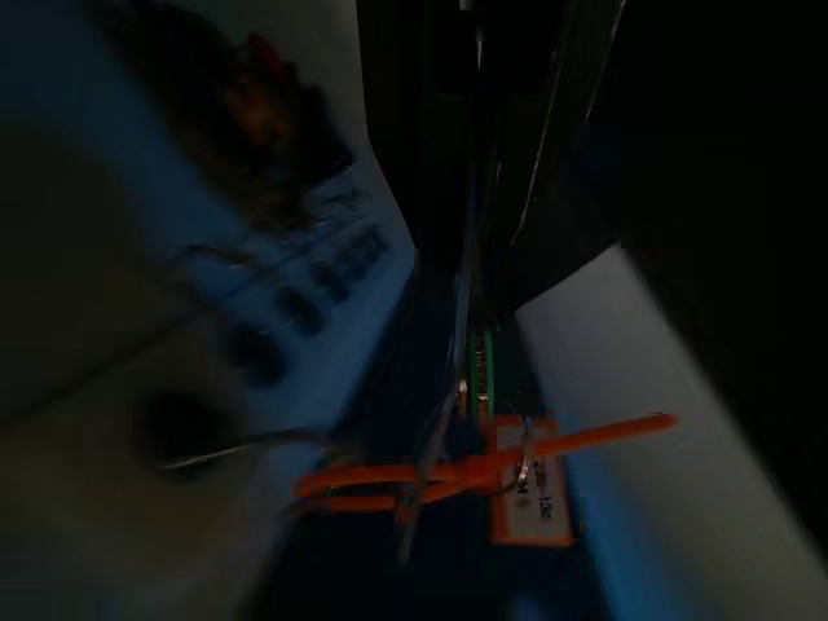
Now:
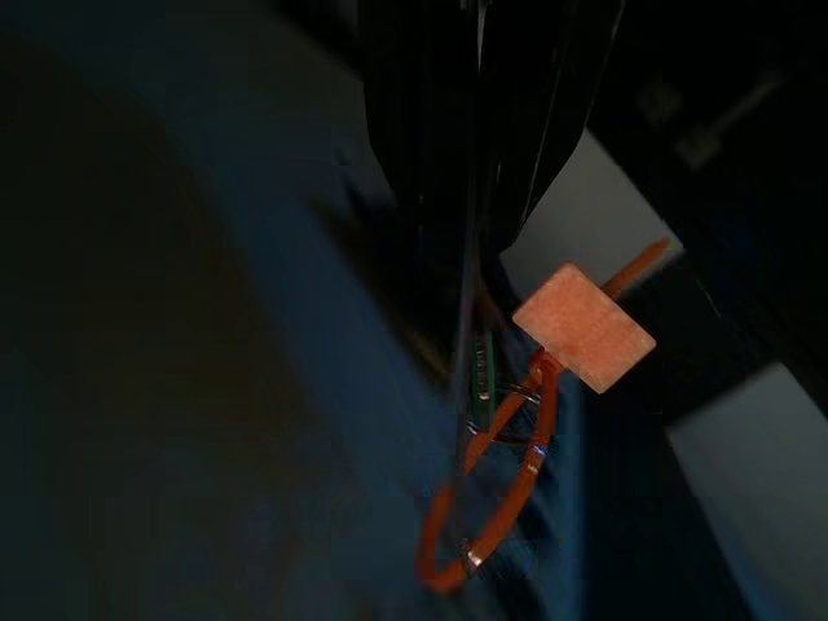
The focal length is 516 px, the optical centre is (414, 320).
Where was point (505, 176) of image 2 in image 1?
on the gripper
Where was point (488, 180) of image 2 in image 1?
on the gripper
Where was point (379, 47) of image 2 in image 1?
on the gripper
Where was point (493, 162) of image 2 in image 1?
on the gripper
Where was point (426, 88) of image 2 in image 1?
on the gripper
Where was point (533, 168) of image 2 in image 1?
on the gripper
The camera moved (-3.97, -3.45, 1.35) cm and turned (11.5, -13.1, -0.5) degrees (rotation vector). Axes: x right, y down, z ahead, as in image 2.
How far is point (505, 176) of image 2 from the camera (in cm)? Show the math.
In image 1: it moves with the camera, so can't triangulate
Depth: about 7.7 cm
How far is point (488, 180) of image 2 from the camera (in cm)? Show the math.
In image 1: it moves with the camera, so can't triangulate
Depth: about 7.7 cm
